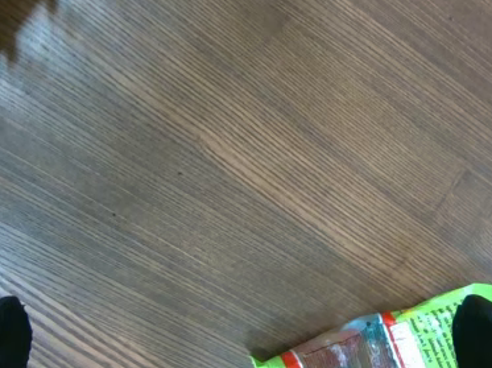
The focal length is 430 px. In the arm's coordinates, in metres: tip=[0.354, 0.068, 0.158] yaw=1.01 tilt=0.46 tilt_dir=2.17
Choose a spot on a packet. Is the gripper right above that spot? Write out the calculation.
Packet: at (381, 360)
Going straight down, the gripper lands at: (187, 214)
Gap right in the image ≈ 0.120 m
Gap up in the image ≈ -0.093 m
Image right, in the arm's axes = (cos(yaw), sin(yaw)) = (cos(1.01), sin(1.01)) = (0.532, 0.847)
Image up, in the arm's axes = (-sin(yaw), cos(yaw)) = (-0.847, 0.532)
Move = gap right × image right + gap up × image up = 0.120 × (0.532, 0.847) + (-0.093) × (-0.847, 0.532) = (0.143, 0.052) m
New position = tip + move = (0.354, 0.068) + (0.143, 0.052) = (0.497, 0.120) m
Distance to move = √(0.143² + 0.052²) = 0.152 m
Lined up (within 0.02 m)? 0.152 ≥ 0.02, so no
